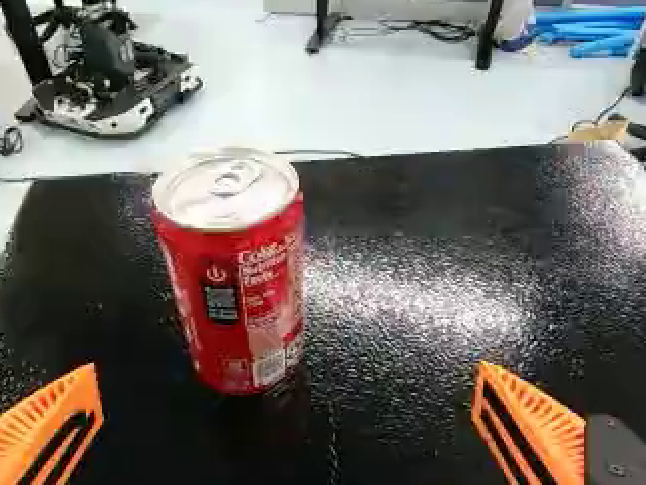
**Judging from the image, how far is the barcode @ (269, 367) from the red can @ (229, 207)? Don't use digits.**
three inches

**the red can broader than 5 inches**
no

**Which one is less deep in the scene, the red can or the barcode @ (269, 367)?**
the red can

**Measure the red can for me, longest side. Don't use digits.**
four inches

